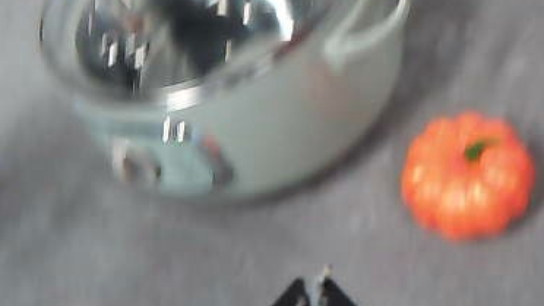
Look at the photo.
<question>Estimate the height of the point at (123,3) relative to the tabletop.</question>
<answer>It's 100 millimeters up.</answer>
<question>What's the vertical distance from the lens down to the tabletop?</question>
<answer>It's 396 millimeters up.</answer>
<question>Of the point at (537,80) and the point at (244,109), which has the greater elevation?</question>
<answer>The point at (244,109) is higher.</answer>
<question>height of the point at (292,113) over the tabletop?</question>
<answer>It's 89 millimeters up.</answer>
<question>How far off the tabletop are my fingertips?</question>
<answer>The drop is 277 millimeters.</answer>
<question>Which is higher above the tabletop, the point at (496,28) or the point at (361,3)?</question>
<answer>The point at (361,3) is higher.</answer>
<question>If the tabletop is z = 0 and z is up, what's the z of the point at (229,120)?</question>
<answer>Its height is 107 millimeters.</answer>
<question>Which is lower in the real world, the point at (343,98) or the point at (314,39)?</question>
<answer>It's the point at (343,98).</answer>
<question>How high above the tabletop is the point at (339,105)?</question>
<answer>It's 67 millimeters up.</answer>
